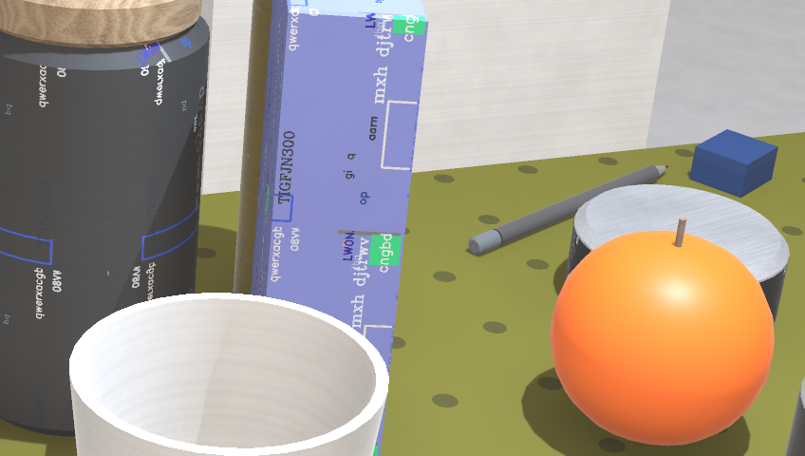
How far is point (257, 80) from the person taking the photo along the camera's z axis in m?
0.652

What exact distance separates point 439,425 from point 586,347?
0.203 ft

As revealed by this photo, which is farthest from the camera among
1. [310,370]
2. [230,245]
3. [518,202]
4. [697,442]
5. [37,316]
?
[518,202]

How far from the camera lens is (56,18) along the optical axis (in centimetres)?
54.7

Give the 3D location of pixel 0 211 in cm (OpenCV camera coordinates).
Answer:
(-12.5, -0.5, 57.6)

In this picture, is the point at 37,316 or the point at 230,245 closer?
the point at 37,316

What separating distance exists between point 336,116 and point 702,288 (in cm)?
15.6

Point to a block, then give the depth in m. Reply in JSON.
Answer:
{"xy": [733, 162], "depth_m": 0.843}

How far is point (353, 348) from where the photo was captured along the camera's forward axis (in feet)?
1.530

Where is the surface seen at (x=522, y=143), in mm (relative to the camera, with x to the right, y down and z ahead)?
(133, -93, 2048)

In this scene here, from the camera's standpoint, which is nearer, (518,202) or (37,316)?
(37,316)

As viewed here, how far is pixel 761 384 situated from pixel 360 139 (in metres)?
0.185

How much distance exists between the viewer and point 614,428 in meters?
0.627

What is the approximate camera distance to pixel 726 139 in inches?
34.02

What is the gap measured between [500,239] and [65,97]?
0.859 ft

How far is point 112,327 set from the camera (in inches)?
18.17

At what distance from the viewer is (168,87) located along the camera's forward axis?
567 mm

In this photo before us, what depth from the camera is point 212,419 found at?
490 mm
